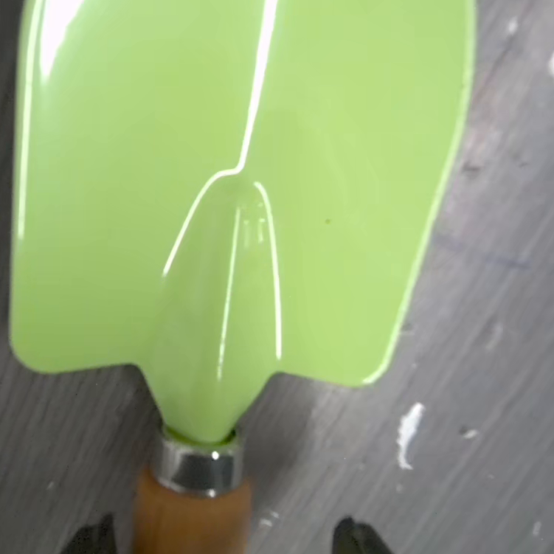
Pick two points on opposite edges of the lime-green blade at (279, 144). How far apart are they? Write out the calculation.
Actual span: about 7.1 cm
Endpoints: (17, 136), (455, 150)
Span in pixels = sqrt((455 - 17)^2 + (150 - 136)^2) = 438 px
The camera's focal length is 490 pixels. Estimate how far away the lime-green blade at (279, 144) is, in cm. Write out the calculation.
Distance from the camera = focal length * actual span / span in pixels = 490 * 7.1 / 438 = 7.9 cm
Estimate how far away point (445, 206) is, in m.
0.09
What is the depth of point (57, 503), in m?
0.11
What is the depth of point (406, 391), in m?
0.10
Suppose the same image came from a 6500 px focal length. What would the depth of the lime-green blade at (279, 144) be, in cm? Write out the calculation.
Distance from the camera = focal length * actual span / span in pixels = 6500 * 7.1 / 438 = 105.4 cm
